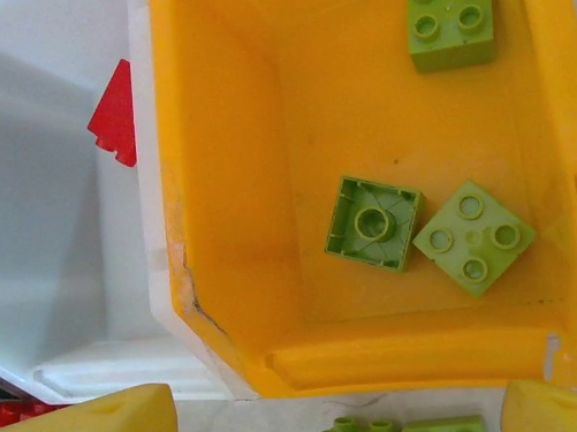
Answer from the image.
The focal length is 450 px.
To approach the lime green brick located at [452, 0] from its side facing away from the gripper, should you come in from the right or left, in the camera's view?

right

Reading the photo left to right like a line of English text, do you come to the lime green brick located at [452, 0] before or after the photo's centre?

after

